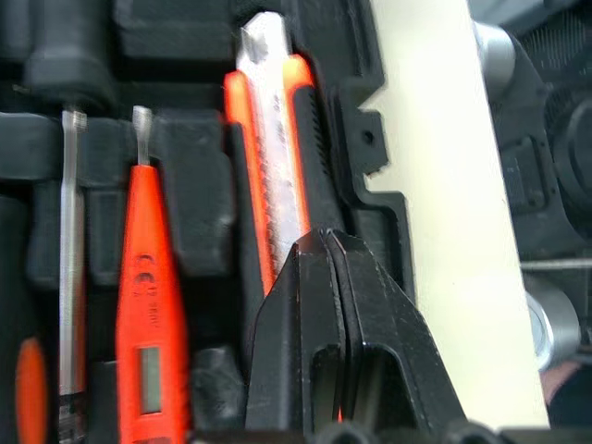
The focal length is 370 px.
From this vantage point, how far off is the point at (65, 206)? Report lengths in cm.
Approximately 10.2 centimetres.

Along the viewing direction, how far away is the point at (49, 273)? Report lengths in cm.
About 10.2 centimetres from the camera.

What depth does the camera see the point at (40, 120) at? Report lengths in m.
Close to 0.103 metres.

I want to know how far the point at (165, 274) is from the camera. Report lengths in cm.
That's 10.4 centimetres.

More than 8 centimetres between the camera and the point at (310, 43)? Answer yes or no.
yes

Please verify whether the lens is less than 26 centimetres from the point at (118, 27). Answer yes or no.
yes

